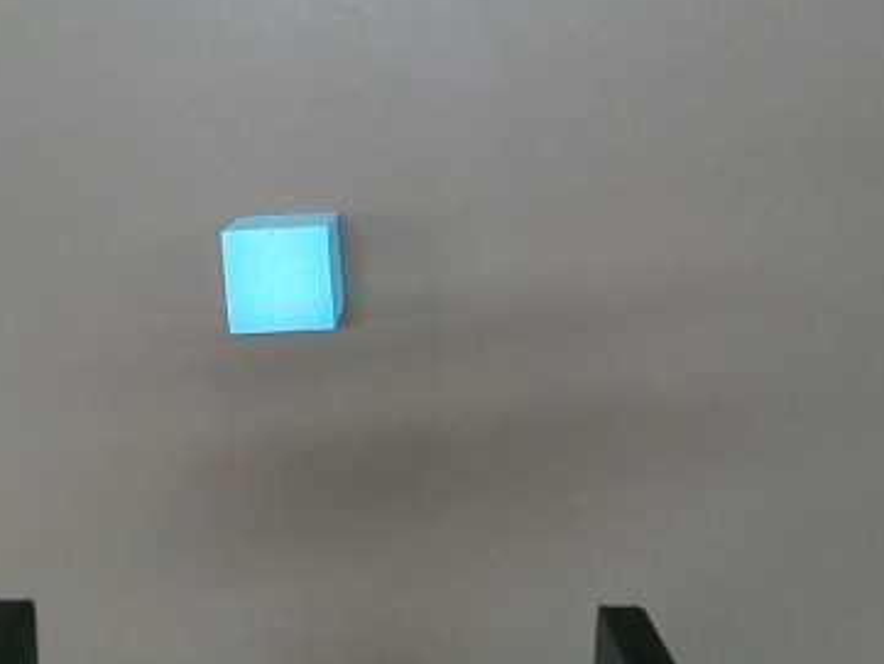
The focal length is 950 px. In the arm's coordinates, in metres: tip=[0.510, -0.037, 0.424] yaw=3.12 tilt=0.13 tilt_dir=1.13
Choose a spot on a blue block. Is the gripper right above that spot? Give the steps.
Blue block: at (282, 256)
Where the gripper would land: (399, 223)
Error right in the picture ~ -0.066 m
Error up in the picture ~ -0.010 m
Picture right, in the arm's axes = (cos(yaw), sin(yaw)) = (cos(3.12), sin(3.12)) = (-1.000, 0.022)
Picture up, in the arm's axes = (-sin(yaw), cos(yaw)) = (-0.022, -1.000)
Move = error right * picture right + error up * picture up = -0.066 * (-1.000, 0.022) + (-0.010) * (-0.022, -1.000) = (0.066, 0.009) m
New position = tip + move = (0.510, -0.037) + (0.066, 0.009) = (0.576, -0.028) m
Distance to move = sqrt(0.066**2 + 0.009**2) = 0.067 m
Lined up (within 0.02 m)? 0.067 >= 0.02, so no
